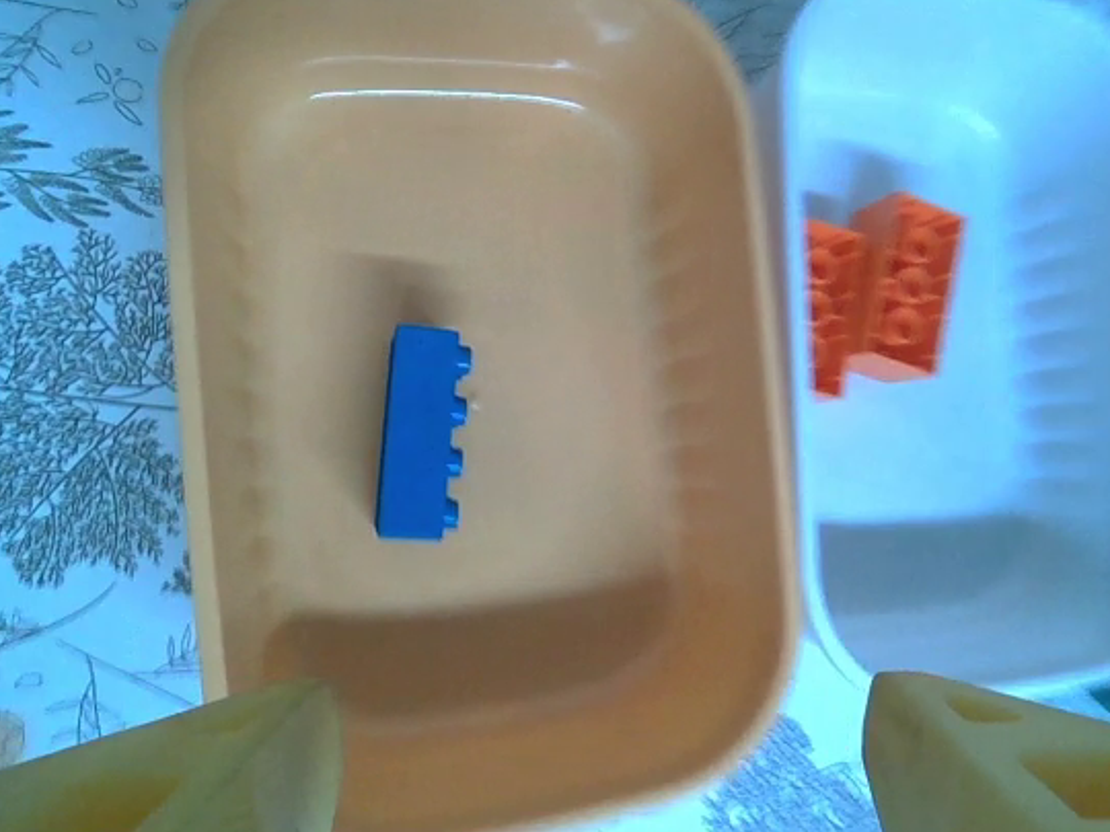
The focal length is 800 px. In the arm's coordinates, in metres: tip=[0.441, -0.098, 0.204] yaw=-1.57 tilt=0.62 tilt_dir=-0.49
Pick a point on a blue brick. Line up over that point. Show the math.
Blue brick: at (428, 356)
Spot straight below the gripper: (425, 571)
Gap right in the image ≈ -0.003 m
Gap up in the image ≈ 0.067 m
Image right, in the arm's axes = (cos(yaw), sin(yaw)) = (cos(-1.57), sin(-1.57)) = (0.001, -1.000)
Image up, in the arm's axes = (-sin(yaw), cos(yaw)) = (1.000, 0.001)
Move = gap right * image right + gap up * image up = -0.003 * (0.001, -1.000) + 0.067 * (1.000, 0.001) = (0.067, 0.003) m
Goal = tip + move = (0.441, -0.098) + (0.067, 0.003) = (0.508, -0.095) m
Distance to move = sqrt(0.067^2 + 0.003^2) = 0.067 m
Lined up before moving (within 0.02 m)? 0.067 >= 0.02, so no
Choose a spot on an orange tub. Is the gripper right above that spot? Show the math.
Orange tub: at (492, 144)
Spot straight below the gripper: (425, 571)
Gap right in the image ≈ 0.022 m
Gap up in the image ≈ 0.148 m
Image right, in the arm's axes = (cos(yaw), sin(yaw)) = (cos(-1.57), sin(-1.57)) = (0.001, -1.000)
Image up, in the arm's axes = (-sin(yaw), cos(yaw)) = (1.000, 0.001)
Move = gap right * image right + gap up * image up = 0.022 * (0.001, -1.000) + 0.148 * (1.000, 0.001) = (0.148, -0.022) m
Goal = tip + move = (0.441, -0.098) + (0.148, -0.022) = (0.589, -0.120) m
Distance to move = sqrt(0.148^2 + (-0.022)^2) = 0.150 m
Lined up (within 0.02 m)? 0.150 >= 0.02, so no
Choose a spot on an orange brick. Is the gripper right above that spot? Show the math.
Orange brick: at (913, 233)
Spot straight below the gripper: (425, 571)
Gap right in the image ≈ 0.175 m
Gap up in the image ≈ 0.119 m
Image right, in the arm's axes = (cos(yaw), sin(yaw)) = (cos(-1.57), sin(-1.57)) = (0.001, -1.000)
Image up, in the arm's axes = (-sin(yaw), cos(yaw)) = (1.000, 0.001)
Move = gap right * image right + gap up * image up = 0.175 * (0.001, -1.000) + 0.119 * (1.000, 0.001) = (0.119, -0.175) m
Goal = tip + move = (0.441, -0.098) + (0.119, -0.175) = (0.560, -0.273) m
Distance to move = sqrt(0.119^2 + (-0.175)^2) = 0.212 m
Lined up (within 0.02 m)? 0.212 >= 0.02, so no
